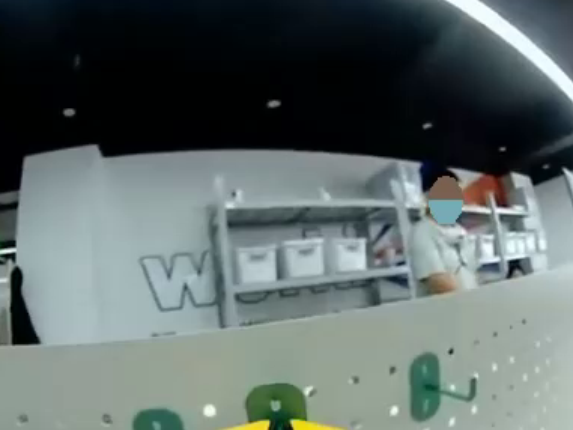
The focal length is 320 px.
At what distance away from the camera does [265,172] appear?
296.6 cm

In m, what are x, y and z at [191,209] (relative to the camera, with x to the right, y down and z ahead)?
(-0.812, -0.060, 2.681)

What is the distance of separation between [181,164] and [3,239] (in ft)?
7.167

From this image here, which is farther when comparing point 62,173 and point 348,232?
point 348,232

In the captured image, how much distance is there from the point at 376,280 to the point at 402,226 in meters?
0.621

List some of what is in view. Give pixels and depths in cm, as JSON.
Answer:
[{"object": "white pegboard", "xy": [57, 415], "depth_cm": 10.2}]

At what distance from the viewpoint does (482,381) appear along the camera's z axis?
178mm

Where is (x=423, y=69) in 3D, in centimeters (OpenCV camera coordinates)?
(112.3, -125.1, 230.5)

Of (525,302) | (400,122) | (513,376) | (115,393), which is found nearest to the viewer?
(115,393)

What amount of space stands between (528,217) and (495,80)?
2.411 m

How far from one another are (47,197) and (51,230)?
31.4cm

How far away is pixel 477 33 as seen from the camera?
6.316ft

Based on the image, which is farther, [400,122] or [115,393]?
[400,122]

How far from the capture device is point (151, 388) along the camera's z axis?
4.79 inches

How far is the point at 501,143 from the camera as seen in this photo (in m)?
3.351

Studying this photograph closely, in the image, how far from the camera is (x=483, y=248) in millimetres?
2987

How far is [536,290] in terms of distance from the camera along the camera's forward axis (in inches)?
8.85

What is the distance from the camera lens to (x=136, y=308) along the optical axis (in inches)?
89.77
